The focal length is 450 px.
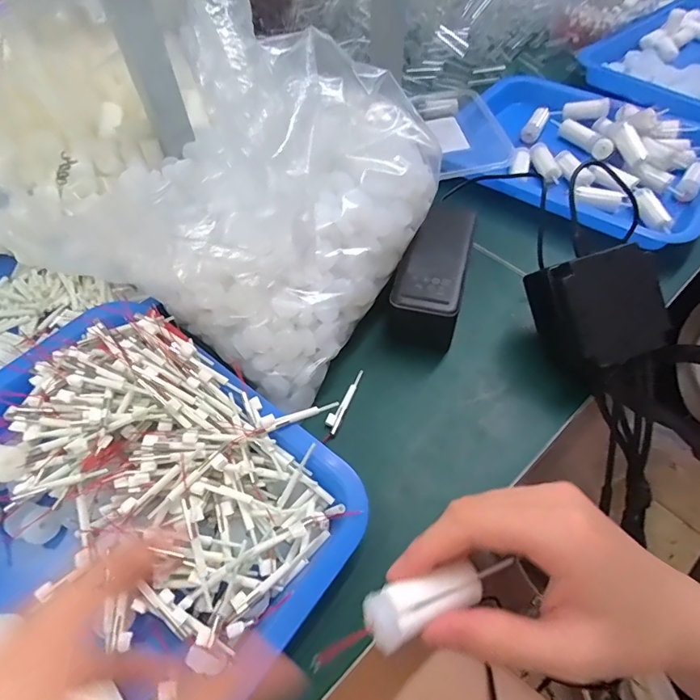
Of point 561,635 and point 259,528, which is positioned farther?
point 259,528

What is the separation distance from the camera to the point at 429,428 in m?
0.343

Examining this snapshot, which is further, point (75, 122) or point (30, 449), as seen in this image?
point (75, 122)

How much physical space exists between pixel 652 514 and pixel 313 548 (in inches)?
40.91

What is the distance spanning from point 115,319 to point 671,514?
1.163 meters

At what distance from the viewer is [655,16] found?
66.8 cm

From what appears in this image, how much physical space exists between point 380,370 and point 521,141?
0.369 meters

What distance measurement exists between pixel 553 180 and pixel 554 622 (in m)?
0.441

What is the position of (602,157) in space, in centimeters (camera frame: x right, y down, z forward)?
(26.8, -20.5, 48.3)

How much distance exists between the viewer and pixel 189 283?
31.7 centimetres

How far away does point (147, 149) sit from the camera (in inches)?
17.59

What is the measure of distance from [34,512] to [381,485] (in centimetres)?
22.4

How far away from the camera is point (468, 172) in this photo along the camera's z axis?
1.562ft

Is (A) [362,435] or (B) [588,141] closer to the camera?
(A) [362,435]

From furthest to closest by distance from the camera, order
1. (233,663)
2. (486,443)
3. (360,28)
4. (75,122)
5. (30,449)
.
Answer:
(360,28)
(75,122)
(486,443)
(30,449)
(233,663)

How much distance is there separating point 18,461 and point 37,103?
1.176ft

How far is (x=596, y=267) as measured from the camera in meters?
0.315

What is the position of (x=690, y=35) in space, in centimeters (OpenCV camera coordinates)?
(50.8, -46.9, 67.8)

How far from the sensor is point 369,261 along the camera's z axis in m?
0.344

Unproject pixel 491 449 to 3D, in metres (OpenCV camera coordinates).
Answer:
(0.103, 0.073, 0.333)

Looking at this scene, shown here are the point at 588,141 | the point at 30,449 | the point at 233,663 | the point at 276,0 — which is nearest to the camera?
the point at 233,663

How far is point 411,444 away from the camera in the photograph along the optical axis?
1.109 ft

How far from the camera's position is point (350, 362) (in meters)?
0.367
